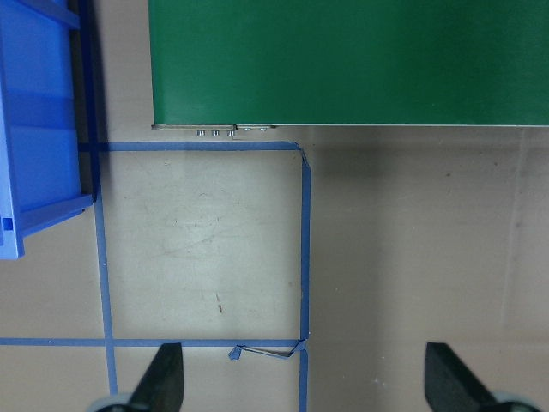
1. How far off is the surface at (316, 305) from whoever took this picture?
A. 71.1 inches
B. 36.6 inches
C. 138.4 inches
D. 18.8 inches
D
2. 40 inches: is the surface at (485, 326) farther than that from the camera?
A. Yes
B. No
B
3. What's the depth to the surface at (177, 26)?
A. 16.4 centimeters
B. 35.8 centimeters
B
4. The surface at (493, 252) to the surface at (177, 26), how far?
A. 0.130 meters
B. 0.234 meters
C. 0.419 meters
C
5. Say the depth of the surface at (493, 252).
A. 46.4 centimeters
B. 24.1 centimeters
A
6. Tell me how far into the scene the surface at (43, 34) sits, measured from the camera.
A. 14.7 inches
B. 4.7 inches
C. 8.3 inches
A
